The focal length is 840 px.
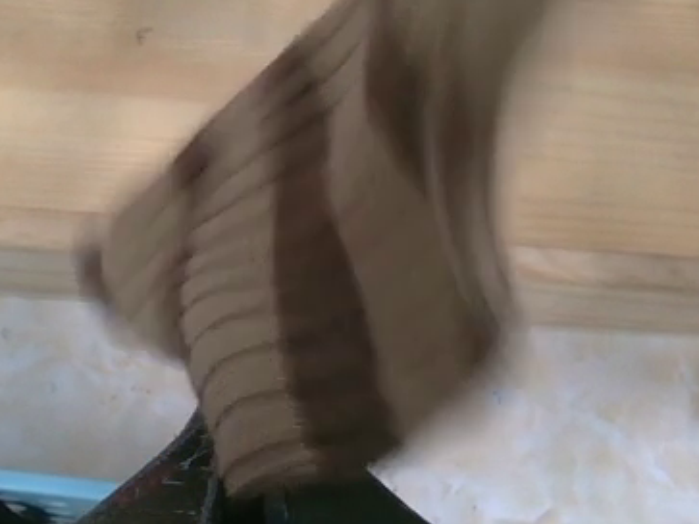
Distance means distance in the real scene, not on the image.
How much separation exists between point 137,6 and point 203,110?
0.067 meters

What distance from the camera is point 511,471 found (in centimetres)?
36.1

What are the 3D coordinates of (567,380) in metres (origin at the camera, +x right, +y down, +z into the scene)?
(0.097, 0.054, 0.385)

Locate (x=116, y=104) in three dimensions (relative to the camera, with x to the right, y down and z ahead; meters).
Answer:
(-0.110, -0.074, 0.386)

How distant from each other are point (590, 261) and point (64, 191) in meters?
0.228

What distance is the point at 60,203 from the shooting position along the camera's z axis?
36.1 cm

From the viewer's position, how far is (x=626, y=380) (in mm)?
391

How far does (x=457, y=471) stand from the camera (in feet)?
1.168

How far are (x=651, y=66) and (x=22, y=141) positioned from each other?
33.2 centimetres

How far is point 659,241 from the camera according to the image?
1.386 ft

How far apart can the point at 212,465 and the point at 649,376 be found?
0.335m

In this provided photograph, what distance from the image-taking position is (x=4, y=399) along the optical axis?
1.066 ft

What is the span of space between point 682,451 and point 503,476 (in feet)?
0.285

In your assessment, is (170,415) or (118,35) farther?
(118,35)

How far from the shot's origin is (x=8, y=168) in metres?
0.361

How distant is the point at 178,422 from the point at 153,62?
17.6 centimetres

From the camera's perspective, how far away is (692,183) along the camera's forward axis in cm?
44.1

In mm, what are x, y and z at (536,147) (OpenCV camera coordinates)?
(93, -58, 429)

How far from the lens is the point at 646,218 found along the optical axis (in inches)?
16.78
